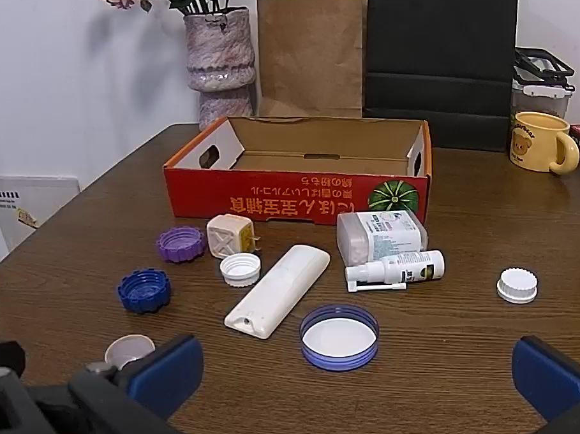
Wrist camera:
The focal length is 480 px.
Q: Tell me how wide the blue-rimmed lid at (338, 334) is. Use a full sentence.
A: A grasp on the blue-rimmed lid at (338, 334) requires a jaw opening of about 6.6 centimetres.
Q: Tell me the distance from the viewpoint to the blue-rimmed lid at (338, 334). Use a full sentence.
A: The camera is separated from the blue-rimmed lid at (338, 334) by 40.1 centimetres.
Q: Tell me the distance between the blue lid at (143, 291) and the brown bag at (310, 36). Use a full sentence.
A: distance from the blue lid at (143, 291) to the brown bag at (310, 36) is roughly 57.3 centimetres
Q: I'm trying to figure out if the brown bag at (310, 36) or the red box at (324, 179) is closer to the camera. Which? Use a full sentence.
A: Looking at the brown bag at (310, 36) and the red box at (324, 179), the camera sits closer to the red box.
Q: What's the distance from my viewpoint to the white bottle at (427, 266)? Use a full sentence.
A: The estimated depth of the white bottle at (427, 266) from the camera is 46.3 centimetres.
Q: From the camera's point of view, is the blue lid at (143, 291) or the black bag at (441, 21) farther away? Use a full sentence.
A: Checking the black bag at (441, 21) against the blue lid at (143, 291), the farther from the camera turns out to be the black bag.
